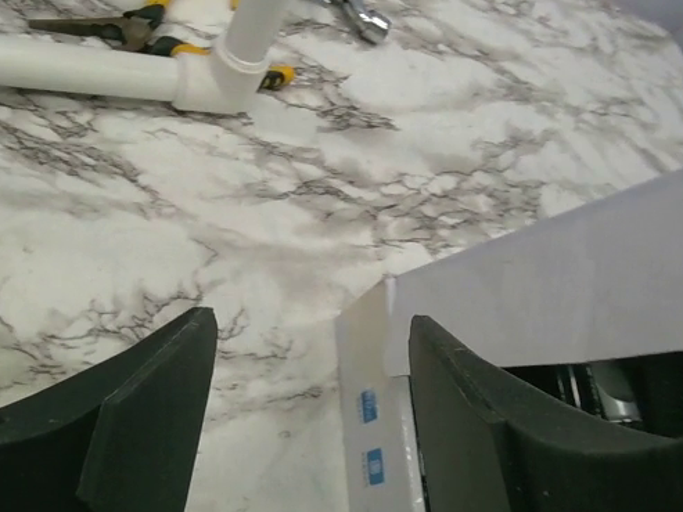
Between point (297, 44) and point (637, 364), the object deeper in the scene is point (297, 44).
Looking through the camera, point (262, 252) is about 31.7 cm away.
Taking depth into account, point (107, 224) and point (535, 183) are 35.4 cm apart.
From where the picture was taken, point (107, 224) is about 28.2 cm away.
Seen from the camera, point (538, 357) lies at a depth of 17.2 cm.
